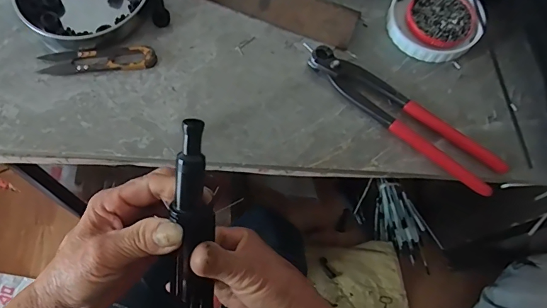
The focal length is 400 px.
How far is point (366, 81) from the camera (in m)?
0.36
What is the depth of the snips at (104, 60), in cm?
40.5
